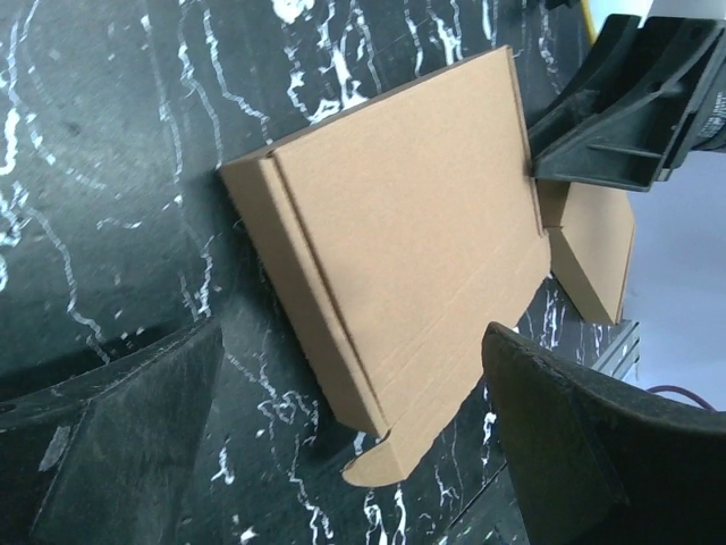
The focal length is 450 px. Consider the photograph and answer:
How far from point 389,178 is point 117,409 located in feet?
0.454

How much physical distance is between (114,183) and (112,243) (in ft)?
0.064

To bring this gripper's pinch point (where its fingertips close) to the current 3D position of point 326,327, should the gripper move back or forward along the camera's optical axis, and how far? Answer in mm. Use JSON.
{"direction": "forward", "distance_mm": 24}

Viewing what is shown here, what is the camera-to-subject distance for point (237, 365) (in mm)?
179

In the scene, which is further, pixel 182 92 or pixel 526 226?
pixel 526 226

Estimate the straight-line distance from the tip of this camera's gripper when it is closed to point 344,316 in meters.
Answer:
0.025

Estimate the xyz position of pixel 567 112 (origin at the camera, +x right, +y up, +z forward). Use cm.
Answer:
(14.7, 11.2, 30.4)

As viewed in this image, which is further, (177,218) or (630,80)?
(630,80)

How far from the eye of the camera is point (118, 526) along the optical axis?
8.6 cm

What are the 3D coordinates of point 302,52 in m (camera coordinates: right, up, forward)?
(-0.023, 0.098, 0.196)

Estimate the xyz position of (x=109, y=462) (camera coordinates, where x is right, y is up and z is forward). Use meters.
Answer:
(-0.046, -0.035, 0.082)

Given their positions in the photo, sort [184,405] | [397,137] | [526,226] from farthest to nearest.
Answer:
[526,226], [397,137], [184,405]

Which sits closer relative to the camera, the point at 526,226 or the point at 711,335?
the point at 526,226

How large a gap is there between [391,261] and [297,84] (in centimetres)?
8.8

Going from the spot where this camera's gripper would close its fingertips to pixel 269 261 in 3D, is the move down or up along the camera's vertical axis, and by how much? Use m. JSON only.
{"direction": "up", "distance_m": 0.024}

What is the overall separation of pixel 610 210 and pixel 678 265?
0.247 m

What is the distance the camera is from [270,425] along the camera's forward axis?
192 millimetres

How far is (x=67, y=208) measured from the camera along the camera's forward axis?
0.440ft

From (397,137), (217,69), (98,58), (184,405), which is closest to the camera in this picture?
(184,405)

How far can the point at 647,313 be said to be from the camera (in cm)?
64.0

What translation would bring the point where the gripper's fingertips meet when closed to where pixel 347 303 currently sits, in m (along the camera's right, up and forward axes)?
(-0.001, 0.008, 0.026)

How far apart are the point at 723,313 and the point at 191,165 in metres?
0.690

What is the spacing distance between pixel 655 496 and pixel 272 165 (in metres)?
0.131

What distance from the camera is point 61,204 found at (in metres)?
0.133

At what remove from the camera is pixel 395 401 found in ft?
0.655

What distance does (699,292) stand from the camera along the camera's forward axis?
58.8 centimetres

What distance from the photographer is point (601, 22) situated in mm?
387
